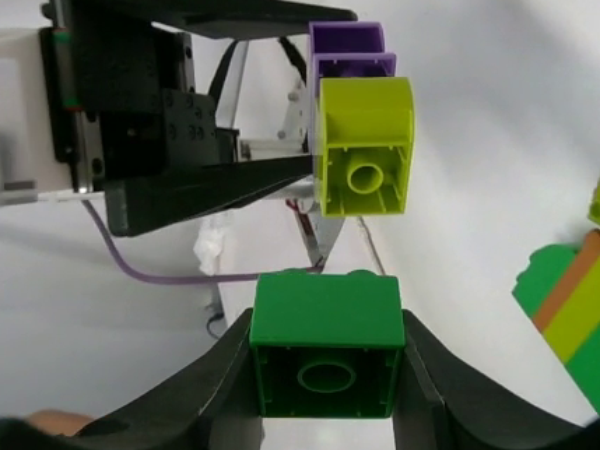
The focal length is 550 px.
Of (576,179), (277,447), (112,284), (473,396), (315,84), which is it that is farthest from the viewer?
(112,284)

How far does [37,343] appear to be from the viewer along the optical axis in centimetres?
140.1

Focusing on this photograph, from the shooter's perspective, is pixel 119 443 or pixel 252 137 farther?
pixel 252 137

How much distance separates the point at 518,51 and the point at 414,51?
117 millimetres

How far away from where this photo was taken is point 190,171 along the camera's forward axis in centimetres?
23.3

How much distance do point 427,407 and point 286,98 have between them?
2.066ft

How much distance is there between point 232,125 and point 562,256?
762mm

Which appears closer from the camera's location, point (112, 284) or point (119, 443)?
point (119, 443)

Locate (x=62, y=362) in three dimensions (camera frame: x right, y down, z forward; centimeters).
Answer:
(-63.2, 36.8, 149.6)

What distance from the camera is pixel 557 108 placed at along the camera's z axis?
0.950 feet

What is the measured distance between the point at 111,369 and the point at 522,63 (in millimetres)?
1527

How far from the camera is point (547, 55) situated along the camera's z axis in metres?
0.294

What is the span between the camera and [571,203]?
283mm

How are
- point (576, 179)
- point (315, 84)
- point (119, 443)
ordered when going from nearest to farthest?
point (119, 443) < point (315, 84) < point (576, 179)

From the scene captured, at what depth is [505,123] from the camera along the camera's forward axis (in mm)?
328

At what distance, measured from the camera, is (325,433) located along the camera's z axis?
2.091ft

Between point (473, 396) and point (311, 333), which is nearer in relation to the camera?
point (473, 396)

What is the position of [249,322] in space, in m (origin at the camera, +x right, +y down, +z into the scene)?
(-0.012, 0.023, 0.129)

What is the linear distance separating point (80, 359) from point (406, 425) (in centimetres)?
155.9

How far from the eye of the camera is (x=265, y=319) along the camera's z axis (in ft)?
0.382

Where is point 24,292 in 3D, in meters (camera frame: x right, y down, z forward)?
(-0.612, 0.152, 1.259)

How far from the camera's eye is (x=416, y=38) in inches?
16.49

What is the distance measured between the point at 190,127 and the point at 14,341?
4.313 feet
